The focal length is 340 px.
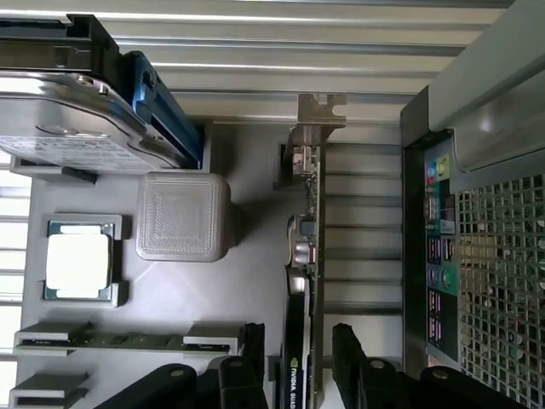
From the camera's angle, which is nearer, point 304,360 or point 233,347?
point 304,360

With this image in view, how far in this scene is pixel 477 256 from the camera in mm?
175

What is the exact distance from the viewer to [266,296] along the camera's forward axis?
24.4cm

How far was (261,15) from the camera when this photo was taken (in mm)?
264

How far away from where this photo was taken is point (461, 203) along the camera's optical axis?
0.19 m

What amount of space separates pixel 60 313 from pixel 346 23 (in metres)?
0.31

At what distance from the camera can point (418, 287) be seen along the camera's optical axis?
0.23m

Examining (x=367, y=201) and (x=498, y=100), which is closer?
(x=498, y=100)

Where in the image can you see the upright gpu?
(306, 214)

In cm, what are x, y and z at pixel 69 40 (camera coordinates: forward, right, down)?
(10.0, -6.1, -5.1)

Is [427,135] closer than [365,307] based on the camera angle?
Yes

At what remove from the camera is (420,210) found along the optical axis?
233mm

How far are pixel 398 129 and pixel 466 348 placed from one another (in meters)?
0.15

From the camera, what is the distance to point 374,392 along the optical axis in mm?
82

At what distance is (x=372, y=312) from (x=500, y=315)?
9.9 centimetres

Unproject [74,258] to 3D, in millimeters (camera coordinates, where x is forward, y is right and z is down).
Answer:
(229, -136, 34)

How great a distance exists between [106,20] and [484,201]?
0.30 meters

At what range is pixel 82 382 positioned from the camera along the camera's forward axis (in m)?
0.23
